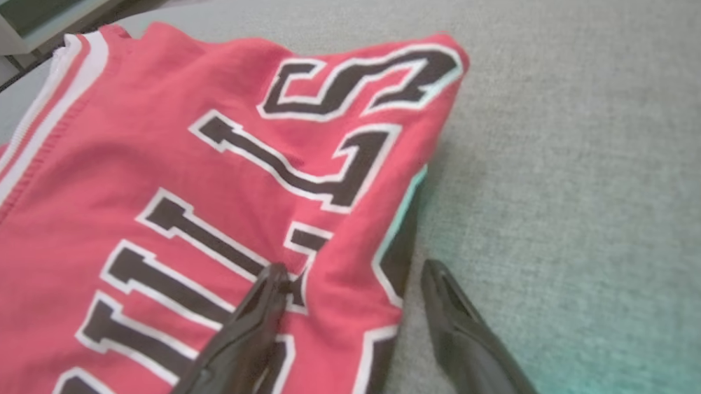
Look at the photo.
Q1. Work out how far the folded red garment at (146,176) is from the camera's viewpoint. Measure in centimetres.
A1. about 11.1 cm

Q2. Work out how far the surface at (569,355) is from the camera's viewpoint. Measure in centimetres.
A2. about 7.3 cm

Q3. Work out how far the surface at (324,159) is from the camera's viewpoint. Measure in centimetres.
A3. about 11.6 cm

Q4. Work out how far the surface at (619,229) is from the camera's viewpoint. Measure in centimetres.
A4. about 8.9 cm

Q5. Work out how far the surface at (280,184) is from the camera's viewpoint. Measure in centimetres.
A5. about 11.6 cm

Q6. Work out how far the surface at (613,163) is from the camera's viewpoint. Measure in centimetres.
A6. about 10.3 cm

